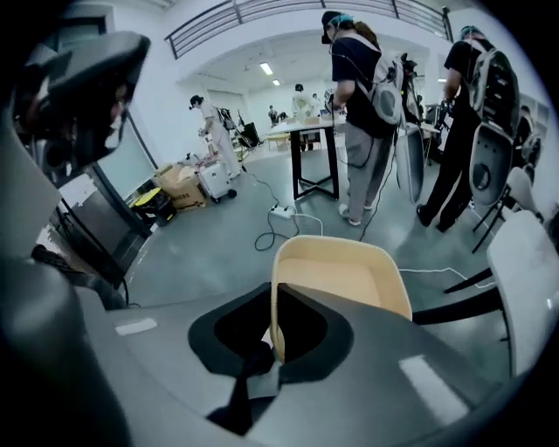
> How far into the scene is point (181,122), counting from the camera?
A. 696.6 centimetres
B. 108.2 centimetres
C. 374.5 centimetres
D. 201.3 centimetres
D
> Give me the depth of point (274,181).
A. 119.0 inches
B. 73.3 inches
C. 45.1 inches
B
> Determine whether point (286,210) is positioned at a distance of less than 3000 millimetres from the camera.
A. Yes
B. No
A
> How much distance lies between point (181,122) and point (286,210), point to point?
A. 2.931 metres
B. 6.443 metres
A
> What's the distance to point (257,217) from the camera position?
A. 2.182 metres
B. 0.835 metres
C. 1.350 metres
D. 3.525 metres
C
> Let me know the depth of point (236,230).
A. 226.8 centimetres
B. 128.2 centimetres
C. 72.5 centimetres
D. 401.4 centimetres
B
